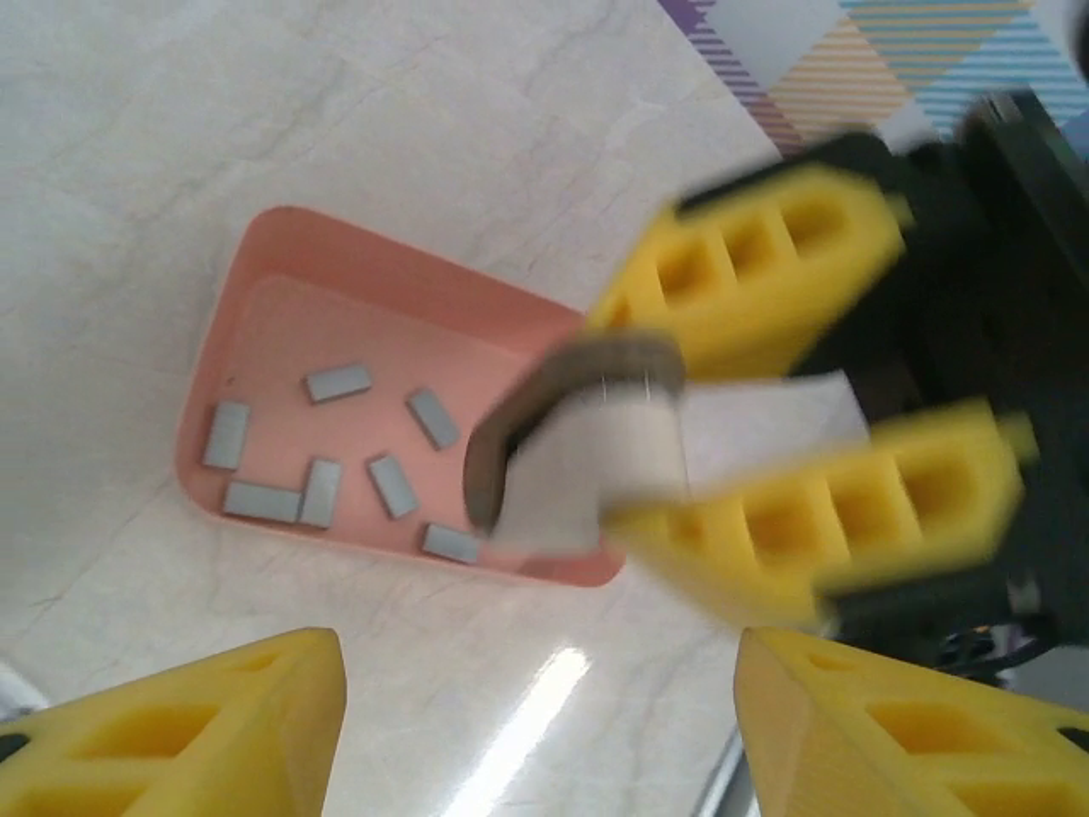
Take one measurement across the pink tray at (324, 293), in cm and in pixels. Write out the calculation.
Actual span ≈ 12.9 cm
Opposite edges: (312, 539), (421, 252)
Apparent span = √((421 − 312)² + (539 − 252)²) = 307 px
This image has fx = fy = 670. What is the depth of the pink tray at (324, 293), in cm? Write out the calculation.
Distance = focal length × actual span / apparent span = 670 × 12.9 / 307 = 28.2 cm
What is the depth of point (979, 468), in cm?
9.8
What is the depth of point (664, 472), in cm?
10.8
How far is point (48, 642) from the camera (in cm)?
21.6
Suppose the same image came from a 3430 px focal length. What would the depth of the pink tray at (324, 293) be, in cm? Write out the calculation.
Distance = focal length × actual span / apparent span = 3430 × 12.9 / 307 = 144.1 cm
